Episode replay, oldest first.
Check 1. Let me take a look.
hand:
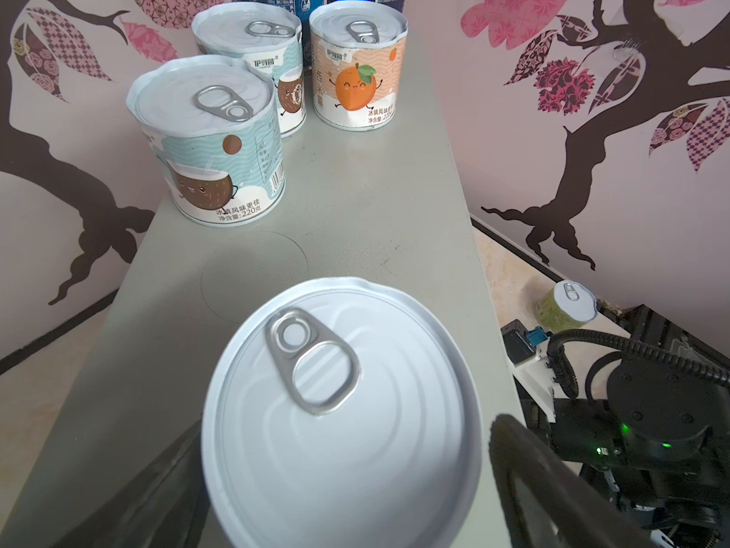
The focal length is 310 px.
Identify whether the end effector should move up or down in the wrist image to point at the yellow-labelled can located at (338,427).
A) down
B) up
B)
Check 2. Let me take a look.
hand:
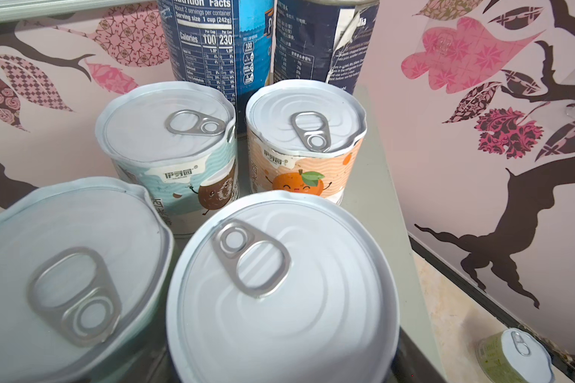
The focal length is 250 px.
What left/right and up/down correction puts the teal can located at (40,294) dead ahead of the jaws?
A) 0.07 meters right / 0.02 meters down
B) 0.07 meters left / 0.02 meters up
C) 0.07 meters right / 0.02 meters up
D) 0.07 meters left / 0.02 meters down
B)
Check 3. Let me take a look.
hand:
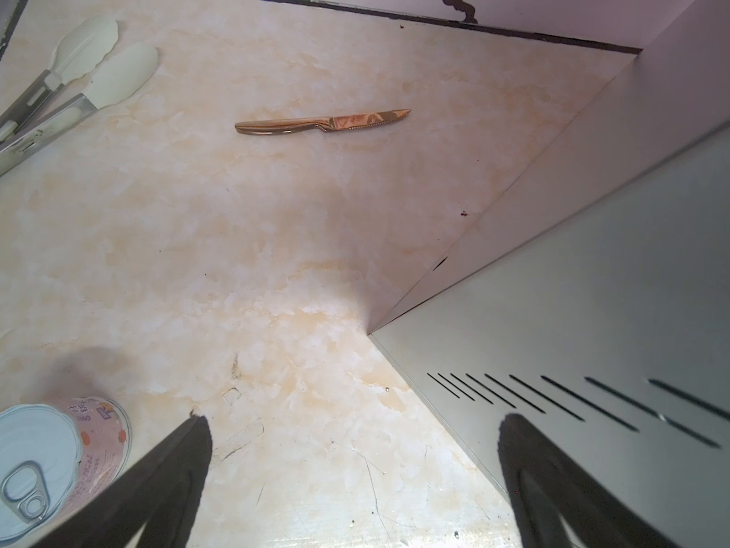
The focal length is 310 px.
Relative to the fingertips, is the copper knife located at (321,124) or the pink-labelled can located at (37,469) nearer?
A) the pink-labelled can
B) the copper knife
A)
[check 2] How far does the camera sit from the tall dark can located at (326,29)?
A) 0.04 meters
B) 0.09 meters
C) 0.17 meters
C)
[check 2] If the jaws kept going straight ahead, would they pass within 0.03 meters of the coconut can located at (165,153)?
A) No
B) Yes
A)
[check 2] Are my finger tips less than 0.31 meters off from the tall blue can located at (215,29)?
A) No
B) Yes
B)
